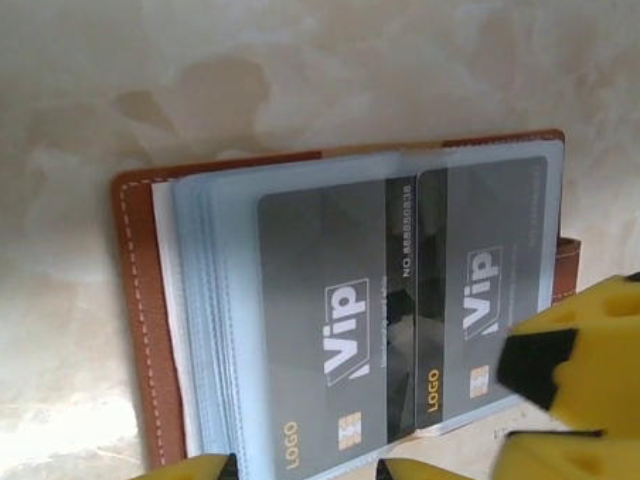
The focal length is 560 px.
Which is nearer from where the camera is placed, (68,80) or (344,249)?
(68,80)

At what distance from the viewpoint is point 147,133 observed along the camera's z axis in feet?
0.44

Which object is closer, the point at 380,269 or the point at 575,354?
the point at 575,354

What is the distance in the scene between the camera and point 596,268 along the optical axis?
0.25 meters

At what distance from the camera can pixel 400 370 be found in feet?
0.56

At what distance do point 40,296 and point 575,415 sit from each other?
0.13 m

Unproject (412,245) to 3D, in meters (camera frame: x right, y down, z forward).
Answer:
(0.027, 0.002, 0.166)

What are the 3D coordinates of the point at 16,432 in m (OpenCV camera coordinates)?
(-0.072, 0.046, 0.127)

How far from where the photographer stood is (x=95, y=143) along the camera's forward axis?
127 millimetres

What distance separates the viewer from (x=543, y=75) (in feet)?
0.68

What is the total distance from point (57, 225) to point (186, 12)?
0.06 meters

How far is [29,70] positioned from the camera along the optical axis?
0.388 feet

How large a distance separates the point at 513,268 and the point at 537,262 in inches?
0.52

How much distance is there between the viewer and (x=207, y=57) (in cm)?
13.9

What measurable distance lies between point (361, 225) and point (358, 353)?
3.8 cm

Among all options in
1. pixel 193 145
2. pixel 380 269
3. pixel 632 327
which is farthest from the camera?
pixel 380 269

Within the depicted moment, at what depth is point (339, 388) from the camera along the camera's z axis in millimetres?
161

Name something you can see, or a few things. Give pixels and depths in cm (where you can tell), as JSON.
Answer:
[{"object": "wallet", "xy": [136, 319], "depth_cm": 13.6}, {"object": "clear sleeve", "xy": [221, 361]}]
